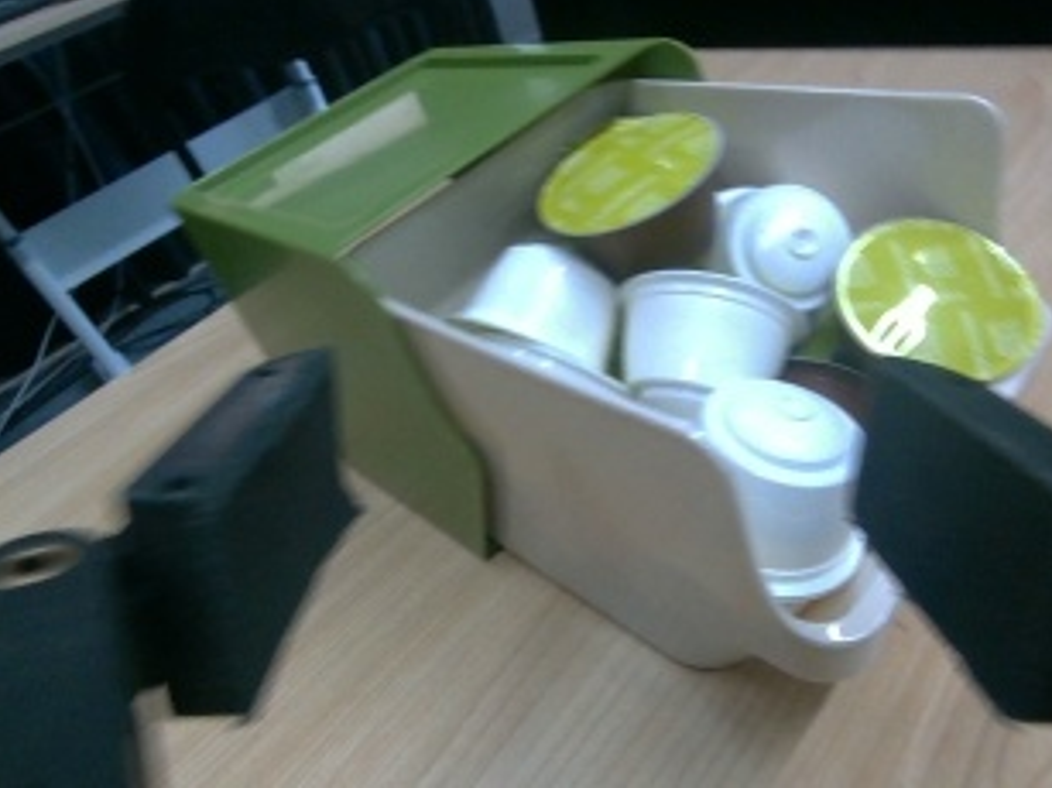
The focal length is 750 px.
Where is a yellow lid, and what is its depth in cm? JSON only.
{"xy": [937, 299], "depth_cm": 19.7}
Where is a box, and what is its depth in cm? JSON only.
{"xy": [358, 220], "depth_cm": 20.4}
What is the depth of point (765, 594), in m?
0.151
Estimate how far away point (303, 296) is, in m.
0.223
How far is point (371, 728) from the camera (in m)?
0.230
